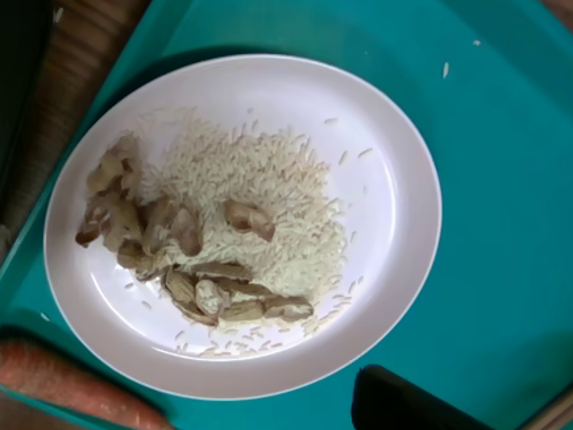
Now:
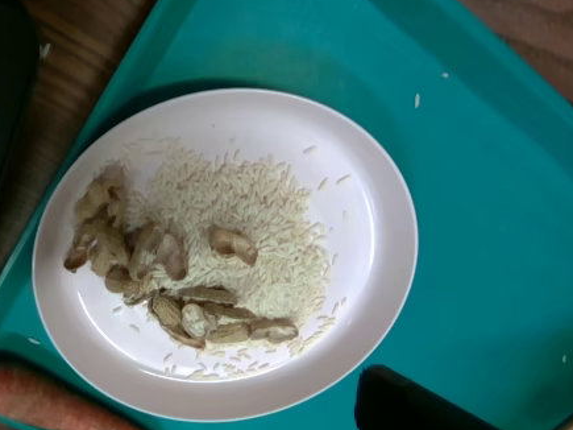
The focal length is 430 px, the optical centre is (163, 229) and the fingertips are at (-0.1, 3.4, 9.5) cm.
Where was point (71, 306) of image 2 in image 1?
[83, 282]
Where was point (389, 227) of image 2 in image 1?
[411, 203]
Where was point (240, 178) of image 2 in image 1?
[258, 151]
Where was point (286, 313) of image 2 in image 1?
[301, 291]
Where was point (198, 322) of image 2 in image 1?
[211, 299]
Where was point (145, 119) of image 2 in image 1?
[160, 87]
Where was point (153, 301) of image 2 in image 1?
[166, 277]
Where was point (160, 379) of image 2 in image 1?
[171, 356]
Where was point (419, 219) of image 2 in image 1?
[444, 194]
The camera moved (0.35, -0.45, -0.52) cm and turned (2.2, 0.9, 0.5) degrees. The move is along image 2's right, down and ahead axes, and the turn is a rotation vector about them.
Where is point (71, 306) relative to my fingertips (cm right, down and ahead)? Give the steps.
Match in image 1: (83, 282)
Lens distortion: small
Corrected for the turn = (83, 282) rotated by (-2.2, -0.9, -0.5) degrees = (76, 300)
Disparity in y = 300 - 306 = -6 px, too small to triangulate
Depth by eye ≈ 22.5 cm
Right of the camera = (x - centre x) · depth / focal length = (71 - 163) · 22.5 / 430 = -4.8 cm
Down from the camera = (y - centre y) · depth / focal length = (306 - 229) · 22.5 / 430 = 4.0 cm
Offset = (right, down, depth) - fingertips = (-4.8, 4.0, 22.5) - (-0.1, 3.4, 9.5) = (-4.7, 0.6, 13.0) cm
Would closing now pinch that exact spot? no
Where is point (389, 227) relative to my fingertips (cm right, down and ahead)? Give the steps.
Match in image 1: (411, 203)
Lens distortion: small
Corrected for the turn = (411, 203) rotated by (-2.2, -0.9, -0.5) degrees = (402, 218)
Disparity in x = 402 - 389 = 13 px
Pixels from centre = 402 - 163 = 239 px
Depth = (focal length · move right - pixels from centre · move ahead) / disparity = (430 · 0.35 - 239 · (-0.52)) / 13 = (150.5 - (-124.28)) / 13 = 274.78 / 13 = 21.1 cm
Right of the camera = (x - centre x) · depth / focal length = (389 - 163) · 21.1 / 430 = 11.1 cm
Down from the camera = (y - centre y) · depth / focal length = (227 - 229) · 21.1 / 430 = -0.1 cm
Offset = (right, down, depth) - fingertips = (11.1, -0.1, 21.1) - (-0.1, 3.4, 9.5) = (11.2, -3.5, 11.6) cm
Would closing now pinch that exact spot? no
